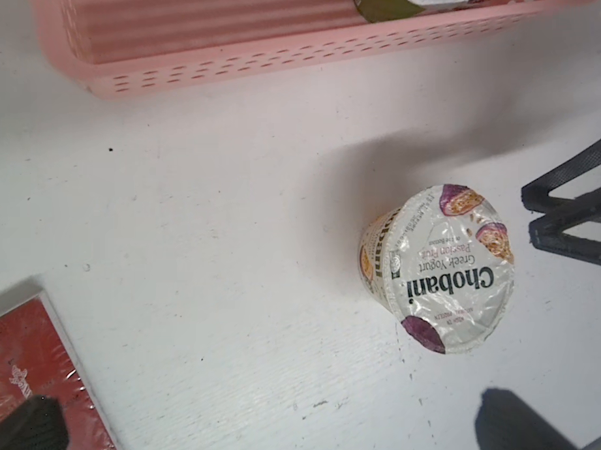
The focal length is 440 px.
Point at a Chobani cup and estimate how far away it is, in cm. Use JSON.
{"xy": [435, 253], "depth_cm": 24.5}
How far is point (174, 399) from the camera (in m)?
0.265
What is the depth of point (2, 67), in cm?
25.4
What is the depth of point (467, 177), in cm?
34.2
